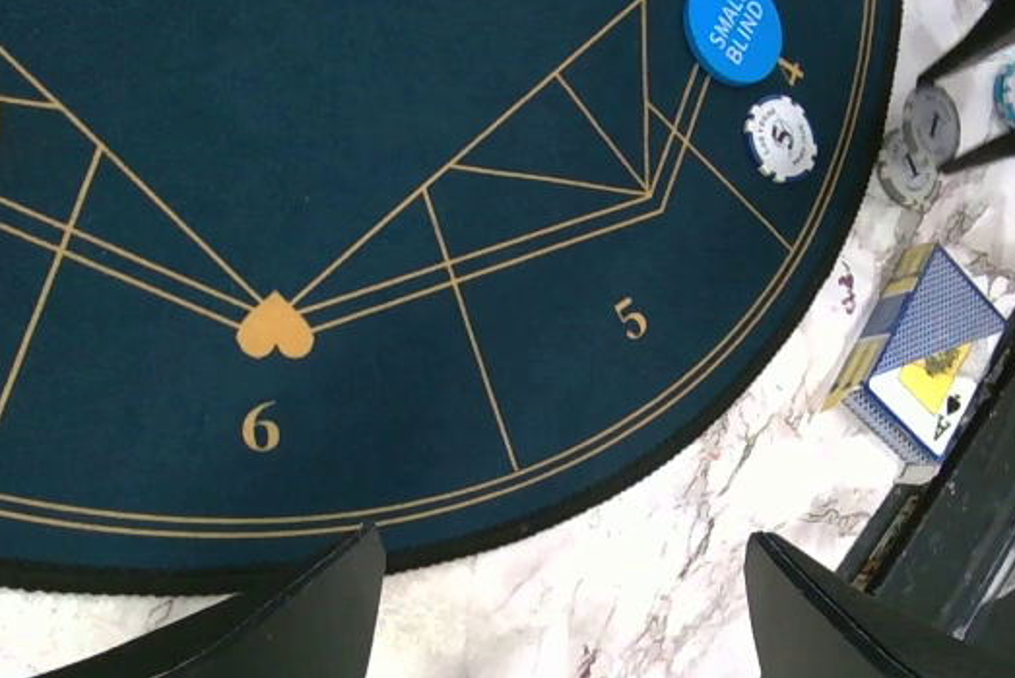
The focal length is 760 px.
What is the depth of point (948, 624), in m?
0.41
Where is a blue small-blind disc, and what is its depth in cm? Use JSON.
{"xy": [734, 28], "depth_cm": 33.2}
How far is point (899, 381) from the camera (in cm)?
36.3
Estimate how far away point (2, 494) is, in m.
0.22
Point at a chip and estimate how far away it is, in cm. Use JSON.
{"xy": [777, 125], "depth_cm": 34.6}
